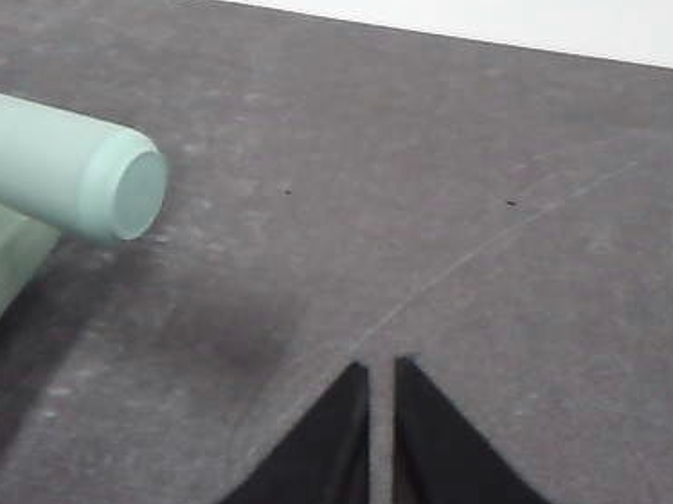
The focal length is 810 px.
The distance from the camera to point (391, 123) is 0.54 m.
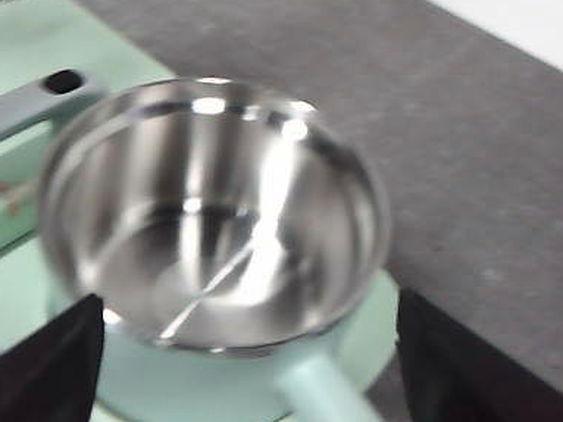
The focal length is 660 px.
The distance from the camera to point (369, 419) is 0.27 m.
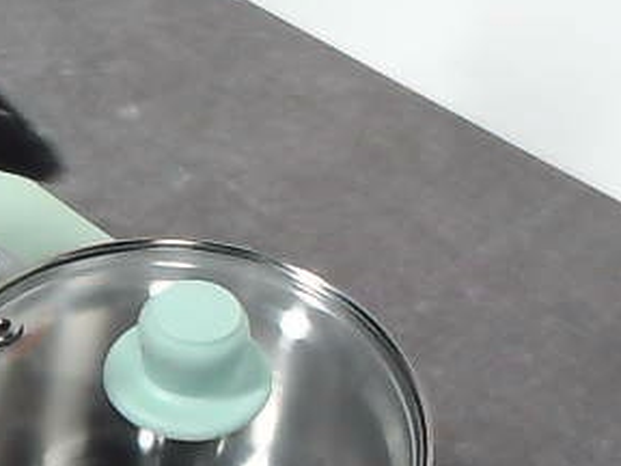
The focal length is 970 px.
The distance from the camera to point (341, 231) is 0.63 m.
